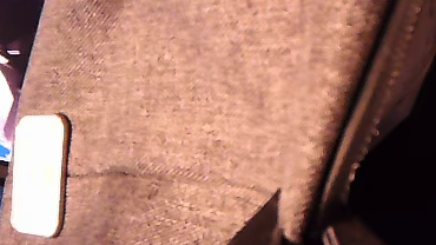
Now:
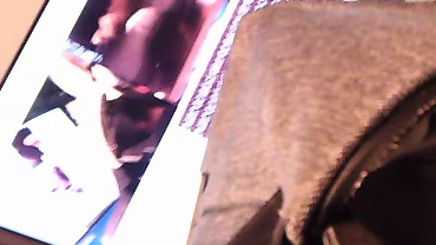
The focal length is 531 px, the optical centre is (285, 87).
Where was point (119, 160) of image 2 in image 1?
[10, 52]
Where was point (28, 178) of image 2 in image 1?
out of view
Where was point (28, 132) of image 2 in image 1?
out of view
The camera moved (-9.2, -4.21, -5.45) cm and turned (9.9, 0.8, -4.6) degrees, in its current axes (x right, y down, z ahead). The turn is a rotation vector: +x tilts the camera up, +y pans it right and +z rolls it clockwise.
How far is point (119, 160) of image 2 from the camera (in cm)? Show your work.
Match in image 1: (10, 52)
Lens distortion: small
With the camera's turn undone = (10, 52) rotated by (-9.9, -0.8, 4.6) degrees = (1, 122)
Disparity in x = 1 − 119 = -118 px
Pixels from centre = 1 − 285 = -284 px
Depth = (focal length × move right − pixels from centre × move ahead) / disparity = (531 × (-9.2) − (-284) × (-5.45)) / (-118) = (-4885.2 − 1547.8) / (-118) = -6433 / (-118) = 54.5 cm
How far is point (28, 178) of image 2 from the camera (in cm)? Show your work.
Match in image 1: out of view, so can't triangulate
Estimated depth ≈ 51.7 cm
